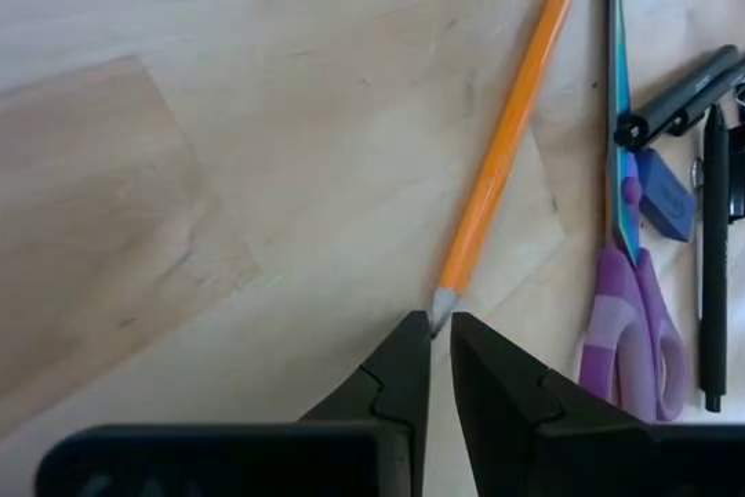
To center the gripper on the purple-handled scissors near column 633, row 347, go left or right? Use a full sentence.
The purple-handled scissors near column 633, row 347 lies to the gripper's right.

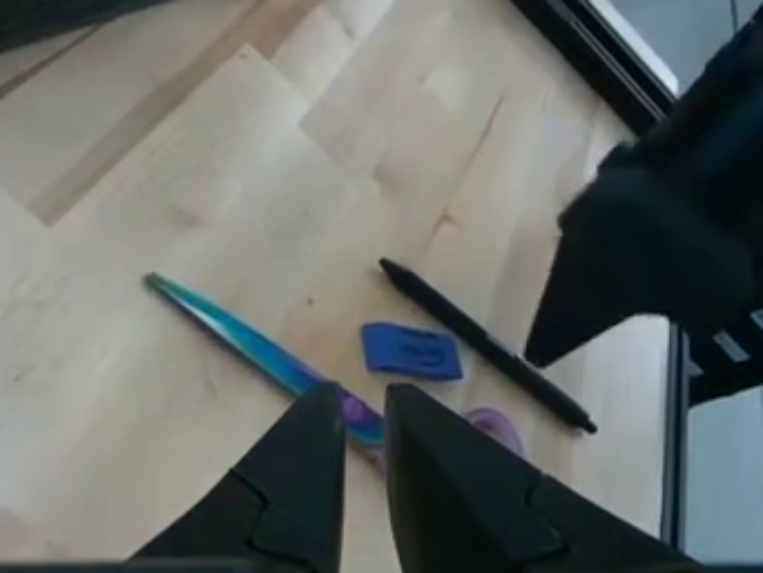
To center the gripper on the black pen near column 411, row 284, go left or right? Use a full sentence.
The black pen near column 411, row 284 lies to the gripper's right.

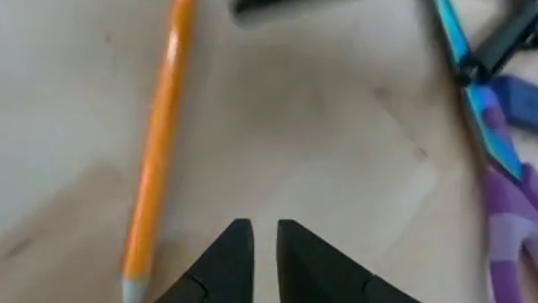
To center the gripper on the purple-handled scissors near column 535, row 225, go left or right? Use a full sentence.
The purple-handled scissors near column 535, row 225 lies to the gripper's right.

